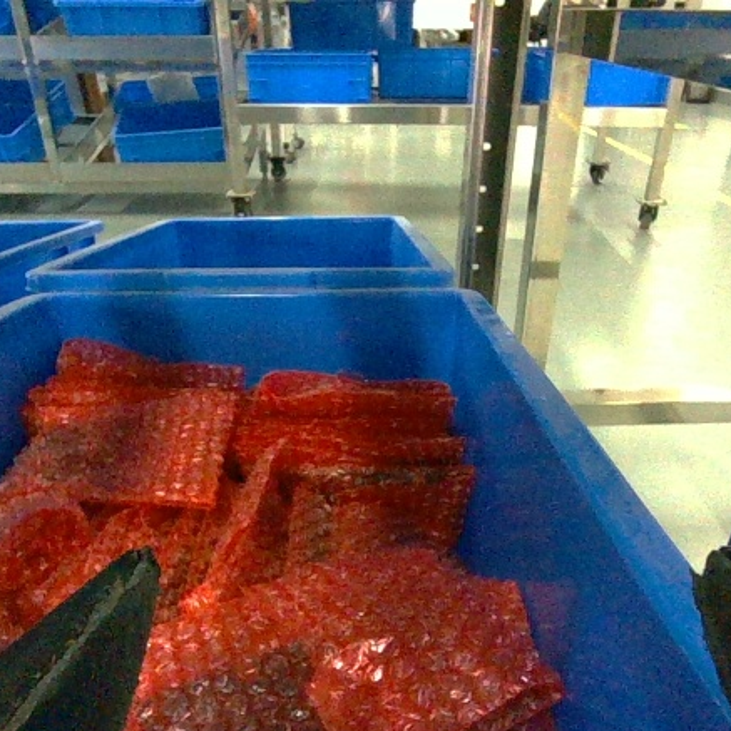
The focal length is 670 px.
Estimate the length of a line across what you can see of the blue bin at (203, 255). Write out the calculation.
Real size ≈ 35.5 cm
Edges: (71, 255), (440, 255)
Size in pixels = 440 - 71 = 369 px
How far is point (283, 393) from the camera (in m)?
0.45
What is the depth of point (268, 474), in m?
0.38
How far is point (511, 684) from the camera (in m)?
0.23
